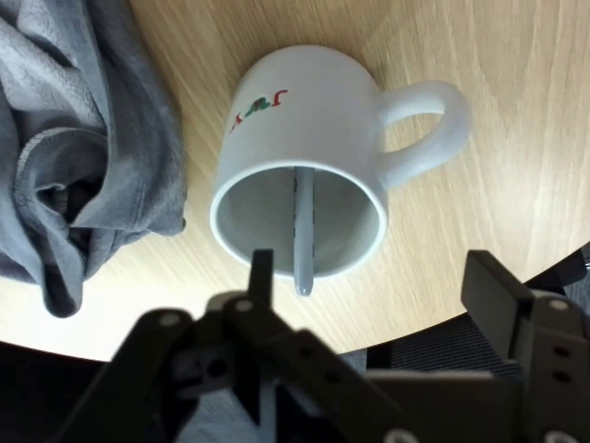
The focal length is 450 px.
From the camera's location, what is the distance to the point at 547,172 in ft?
1.050

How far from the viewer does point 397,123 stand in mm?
300

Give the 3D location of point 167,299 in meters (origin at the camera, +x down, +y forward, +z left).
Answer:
(0.082, 0.466, 0.133)

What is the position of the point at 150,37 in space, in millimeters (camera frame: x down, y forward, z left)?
(-109, 267, 86)

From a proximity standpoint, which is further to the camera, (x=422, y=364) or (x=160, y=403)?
(x=422, y=364)

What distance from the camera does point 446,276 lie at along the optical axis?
1.338 feet

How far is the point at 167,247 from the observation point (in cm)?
40.6

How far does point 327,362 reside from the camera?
91 mm

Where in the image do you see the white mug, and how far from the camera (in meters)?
[309, 117], 0.217 meters

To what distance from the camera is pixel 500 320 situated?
0.138 m

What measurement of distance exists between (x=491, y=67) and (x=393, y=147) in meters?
0.076

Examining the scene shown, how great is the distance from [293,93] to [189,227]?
0.193 meters

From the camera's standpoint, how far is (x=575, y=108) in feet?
0.933

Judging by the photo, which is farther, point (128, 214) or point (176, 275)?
point (176, 275)

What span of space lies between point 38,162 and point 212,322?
0.214 metres

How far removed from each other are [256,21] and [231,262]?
0.222 m

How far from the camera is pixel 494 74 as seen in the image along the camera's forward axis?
27.2 centimetres

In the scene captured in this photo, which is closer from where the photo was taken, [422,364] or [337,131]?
[337,131]

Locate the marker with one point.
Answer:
(303, 228)
